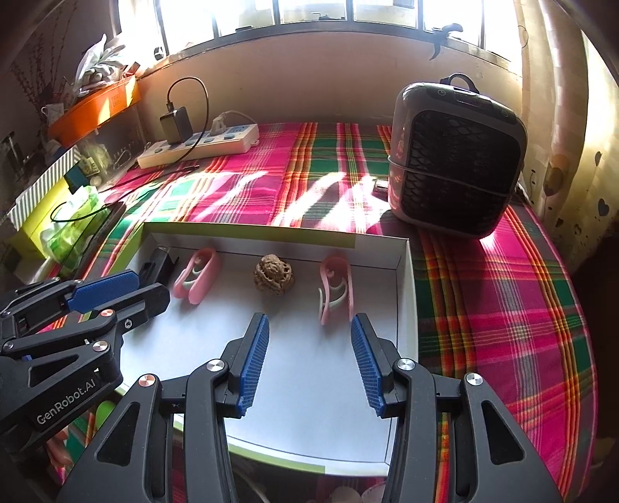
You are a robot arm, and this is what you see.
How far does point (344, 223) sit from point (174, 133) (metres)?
0.355
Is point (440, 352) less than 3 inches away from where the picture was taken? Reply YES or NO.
NO
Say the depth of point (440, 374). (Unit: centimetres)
12.6
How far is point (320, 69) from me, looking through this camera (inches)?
13.8
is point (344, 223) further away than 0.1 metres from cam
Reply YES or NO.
YES
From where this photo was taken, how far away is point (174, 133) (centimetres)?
33.7
